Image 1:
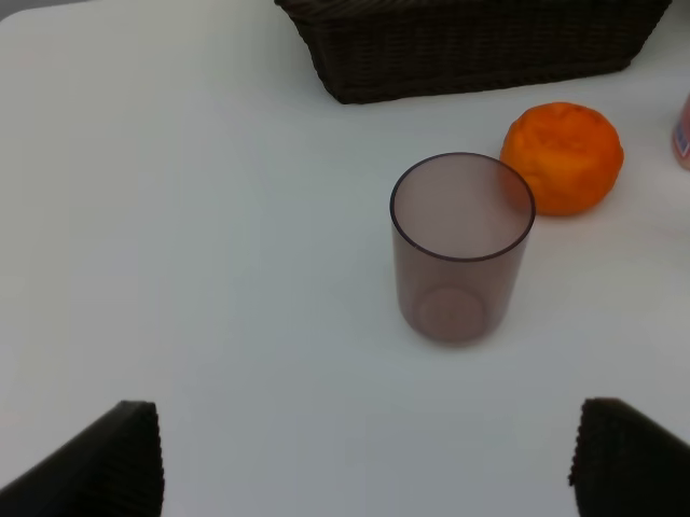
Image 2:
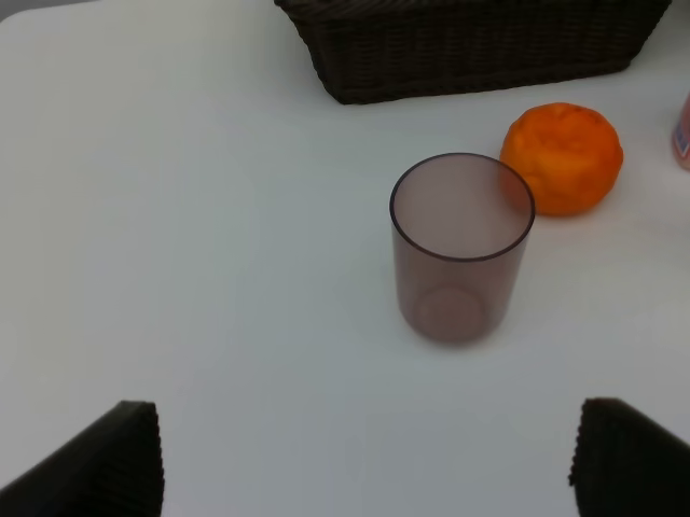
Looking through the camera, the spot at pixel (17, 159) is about 505 mm away.
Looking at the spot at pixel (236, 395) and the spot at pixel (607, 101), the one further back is the spot at pixel (607, 101).
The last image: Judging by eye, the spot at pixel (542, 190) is 424 mm from the camera.
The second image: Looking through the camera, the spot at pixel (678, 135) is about 458 mm away.
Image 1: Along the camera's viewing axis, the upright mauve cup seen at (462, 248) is 393 mm out.
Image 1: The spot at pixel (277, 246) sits 445 mm from the camera.
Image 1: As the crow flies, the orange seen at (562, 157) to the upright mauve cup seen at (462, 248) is 89 mm.
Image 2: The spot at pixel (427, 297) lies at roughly 350 mm from the camera.
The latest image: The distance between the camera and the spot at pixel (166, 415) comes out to 381 mm.
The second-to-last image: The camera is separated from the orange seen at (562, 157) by 413 mm.
